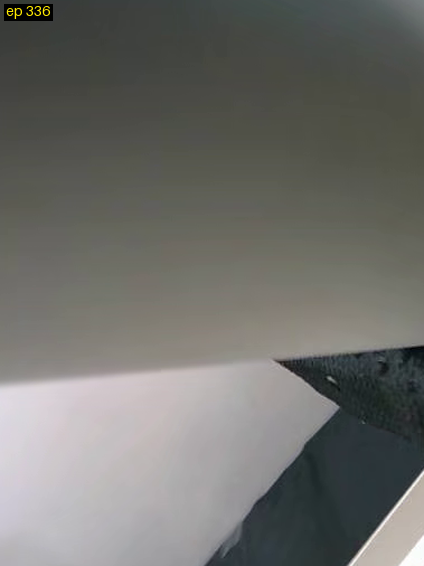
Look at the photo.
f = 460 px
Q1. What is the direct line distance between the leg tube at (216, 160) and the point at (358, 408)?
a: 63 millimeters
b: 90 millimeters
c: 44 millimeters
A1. c: 44 millimeters

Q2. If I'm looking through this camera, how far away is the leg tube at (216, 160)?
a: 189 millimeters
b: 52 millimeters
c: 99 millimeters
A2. b: 52 millimeters

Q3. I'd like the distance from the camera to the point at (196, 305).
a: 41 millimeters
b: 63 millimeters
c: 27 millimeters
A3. b: 63 millimeters

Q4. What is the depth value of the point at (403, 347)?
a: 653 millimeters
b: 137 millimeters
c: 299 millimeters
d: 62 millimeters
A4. d: 62 millimeters

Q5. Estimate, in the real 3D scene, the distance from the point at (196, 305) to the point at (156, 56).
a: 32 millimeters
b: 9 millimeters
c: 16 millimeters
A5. a: 32 millimeters

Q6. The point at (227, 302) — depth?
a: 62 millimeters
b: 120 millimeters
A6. a: 62 millimeters

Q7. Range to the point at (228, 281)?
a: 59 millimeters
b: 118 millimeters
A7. a: 59 millimeters

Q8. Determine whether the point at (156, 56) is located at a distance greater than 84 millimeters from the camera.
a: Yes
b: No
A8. b: No

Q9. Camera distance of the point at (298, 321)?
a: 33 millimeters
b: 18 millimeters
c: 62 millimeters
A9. c: 62 millimeters

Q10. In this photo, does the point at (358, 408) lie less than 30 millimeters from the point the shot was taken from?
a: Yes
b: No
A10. b: No

